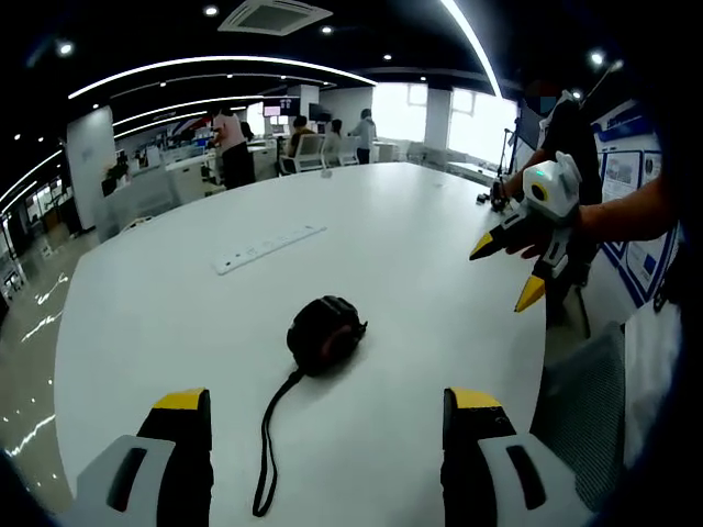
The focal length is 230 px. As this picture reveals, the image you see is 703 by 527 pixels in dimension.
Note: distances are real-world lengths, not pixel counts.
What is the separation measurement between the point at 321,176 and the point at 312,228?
0.664 metres

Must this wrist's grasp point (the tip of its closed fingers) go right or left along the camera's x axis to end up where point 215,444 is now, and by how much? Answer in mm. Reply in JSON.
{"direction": "left", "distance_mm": 136}

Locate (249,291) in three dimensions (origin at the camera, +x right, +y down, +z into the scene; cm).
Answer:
(-15.2, 2.3, 38.9)

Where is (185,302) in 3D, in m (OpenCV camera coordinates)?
(-0.274, 0.043, 0.356)

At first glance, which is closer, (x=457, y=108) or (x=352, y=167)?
(x=352, y=167)

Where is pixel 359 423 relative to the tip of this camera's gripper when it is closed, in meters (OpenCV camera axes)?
(0.022, 0.100, 0.104)

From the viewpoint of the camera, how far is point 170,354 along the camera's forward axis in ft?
0.876

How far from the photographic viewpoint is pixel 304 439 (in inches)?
7.94

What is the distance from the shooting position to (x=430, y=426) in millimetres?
211

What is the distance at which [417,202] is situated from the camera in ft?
2.756

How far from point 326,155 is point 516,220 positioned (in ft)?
13.282

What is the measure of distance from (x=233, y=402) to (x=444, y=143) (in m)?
6.055

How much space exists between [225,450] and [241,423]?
0.131 ft

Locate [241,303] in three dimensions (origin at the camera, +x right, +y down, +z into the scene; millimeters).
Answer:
(-159, 42, 364)

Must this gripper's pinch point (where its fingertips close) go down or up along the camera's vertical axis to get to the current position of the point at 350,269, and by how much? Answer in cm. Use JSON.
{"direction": "up", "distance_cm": 7.6}

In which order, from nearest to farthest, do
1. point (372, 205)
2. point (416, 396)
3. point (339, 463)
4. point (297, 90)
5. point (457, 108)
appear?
1. point (339, 463)
2. point (416, 396)
3. point (372, 205)
4. point (457, 108)
5. point (297, 90)

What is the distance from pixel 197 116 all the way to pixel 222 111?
3.993 meters

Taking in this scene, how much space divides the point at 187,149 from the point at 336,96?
4.865m

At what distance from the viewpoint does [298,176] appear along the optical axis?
1.122 meters

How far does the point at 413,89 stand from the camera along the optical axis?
436.8 centimetres

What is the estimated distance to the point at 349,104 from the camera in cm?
564.8

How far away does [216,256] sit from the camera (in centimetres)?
47.8

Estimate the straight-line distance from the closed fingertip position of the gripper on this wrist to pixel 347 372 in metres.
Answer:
0.169

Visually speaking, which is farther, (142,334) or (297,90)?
(297,90)

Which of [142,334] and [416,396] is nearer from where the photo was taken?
[416,396]

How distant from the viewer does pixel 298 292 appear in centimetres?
39.1

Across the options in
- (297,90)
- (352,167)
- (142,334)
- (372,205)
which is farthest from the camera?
(297,90)
